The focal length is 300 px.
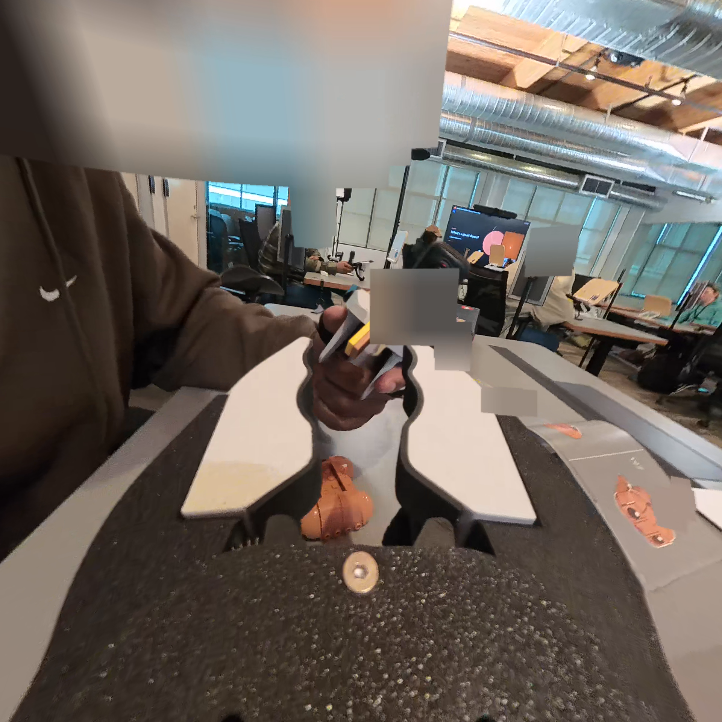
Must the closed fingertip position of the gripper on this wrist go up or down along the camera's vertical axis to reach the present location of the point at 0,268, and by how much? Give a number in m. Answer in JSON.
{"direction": "up", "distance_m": 0.044}

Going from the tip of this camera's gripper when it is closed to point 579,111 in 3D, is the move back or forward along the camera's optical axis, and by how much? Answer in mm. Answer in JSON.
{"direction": "forward", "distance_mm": 3871}

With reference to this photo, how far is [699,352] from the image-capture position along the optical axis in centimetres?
277.7

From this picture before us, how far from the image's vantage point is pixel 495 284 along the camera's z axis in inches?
89.00

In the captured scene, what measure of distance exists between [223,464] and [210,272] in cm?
34.2

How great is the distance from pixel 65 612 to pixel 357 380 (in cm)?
20.1

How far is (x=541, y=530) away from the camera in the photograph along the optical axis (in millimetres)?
60

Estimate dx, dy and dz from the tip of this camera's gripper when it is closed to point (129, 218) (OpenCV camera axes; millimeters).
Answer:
(-216, -125, 139)

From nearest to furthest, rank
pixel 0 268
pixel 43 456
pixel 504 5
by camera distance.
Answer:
pixel 0 268 → pixel 43 456 → pixel 504 5

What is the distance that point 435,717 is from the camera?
3.7 centimetres

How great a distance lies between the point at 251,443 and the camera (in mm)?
77

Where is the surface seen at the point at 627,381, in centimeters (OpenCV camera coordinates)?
(316.8, 24.4, 360.2)

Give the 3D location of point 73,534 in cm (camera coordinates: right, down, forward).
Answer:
(-17.6, 10.6, 18.5)

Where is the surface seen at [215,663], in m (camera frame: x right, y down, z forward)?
(-0.019, 0.040, 0.040)

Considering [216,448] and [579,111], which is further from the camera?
[579,111]

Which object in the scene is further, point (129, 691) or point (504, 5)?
point (504, 5)

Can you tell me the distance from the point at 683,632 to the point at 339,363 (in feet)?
0.947

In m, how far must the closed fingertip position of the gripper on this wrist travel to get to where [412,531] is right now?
0.163

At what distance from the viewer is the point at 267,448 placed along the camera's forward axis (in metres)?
0.075

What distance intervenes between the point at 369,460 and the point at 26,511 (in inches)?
9.58

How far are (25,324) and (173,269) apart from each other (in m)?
0.155

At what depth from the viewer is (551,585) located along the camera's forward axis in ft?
0.172

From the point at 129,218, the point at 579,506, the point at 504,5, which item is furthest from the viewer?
the point at 504,5

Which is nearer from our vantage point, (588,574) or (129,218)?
(588,574)

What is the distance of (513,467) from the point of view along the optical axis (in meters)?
0.073

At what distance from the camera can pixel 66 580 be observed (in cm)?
16.3

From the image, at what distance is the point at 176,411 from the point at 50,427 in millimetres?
105
